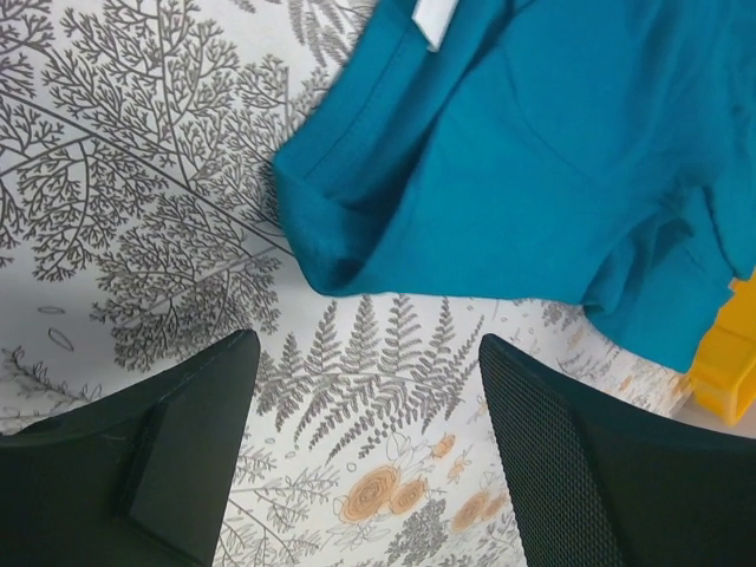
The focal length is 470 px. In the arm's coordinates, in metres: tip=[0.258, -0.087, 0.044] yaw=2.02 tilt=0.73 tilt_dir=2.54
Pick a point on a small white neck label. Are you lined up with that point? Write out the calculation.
Small white neck label: at (429, 18)
Spot straight below the gripper: (308, 297)
Gap right in the picture ≈ 0.043 m
Gap up in the picture ≈ 0.091 m
Picture right, in the arm's axes = (cos(yaw), sin(yaw)) = (cos(2.02), sin(2.02)) = (-0.434, 0.901)
Picture up, in the arm's axes = (-sin(yaw), cos(yaw)) = (-0.901, -0.434)
Move = gap right × picture right + gap up × picture up = 0.043 × (-0.434, 0.901) + 0.091 × (-0.901, -0.434) = (-0.101, -0.001) m
Goal = tip + move = (0.258, -0.087) + (-0.101, -0.001) = (0.157, -0.088) m
Length of the move = √((-0.101)² + (-0.001)²) = 0.101 m
Lined up (within 0.02 m)? 0.101 ≥ 0.02, so no
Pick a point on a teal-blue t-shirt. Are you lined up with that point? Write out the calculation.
Teal-blue t-shirt: at (560, 156)
Spot straight below the gripper: (308, 297)
Gap right in the picture ≈ 0.132 m
Gap up in the picture ≈ 0.035 m
Picture right, in the arm's axes = (cos(yaw), sin(yaw)) = (cos(2.02), sin(2.02)) = (-0.434, 0.901)
Picture up, in the arm's axes = (-sin(yaw), cos(yaw)) = (-0.901, -0.434)
Move = gap right × picture right + gap up × picture up = 0.132 × (-0.434, 0.901) + 0.035 × (-0.901, -0.434) = (-0.089, 0.104) m
Goal = tip + move = (0.258, -0.087) + (-0.089, 0.104) = (0.169, 0.017) m
Length of the move = √((-0.089)² + 0.104²) = 0.137 m
Lined up (within 0.02 m)? 0.137 ≥ 0.02, so no
